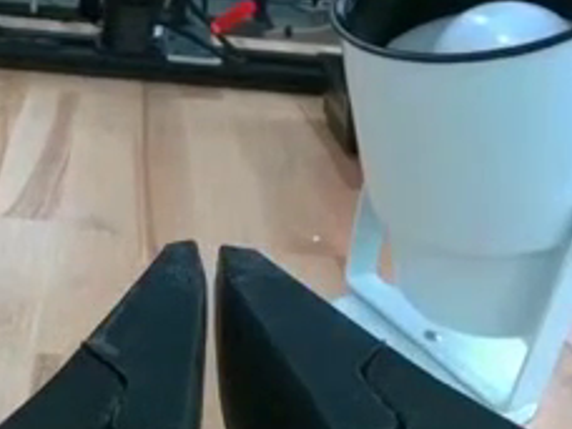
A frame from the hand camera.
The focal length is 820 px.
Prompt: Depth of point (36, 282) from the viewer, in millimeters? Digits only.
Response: 420

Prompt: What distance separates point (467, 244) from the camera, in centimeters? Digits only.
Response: 34.1

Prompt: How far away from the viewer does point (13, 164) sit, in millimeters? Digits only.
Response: 538

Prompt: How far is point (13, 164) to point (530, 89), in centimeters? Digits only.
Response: 36.3

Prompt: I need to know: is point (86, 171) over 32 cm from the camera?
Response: yes

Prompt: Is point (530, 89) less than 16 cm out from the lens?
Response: no

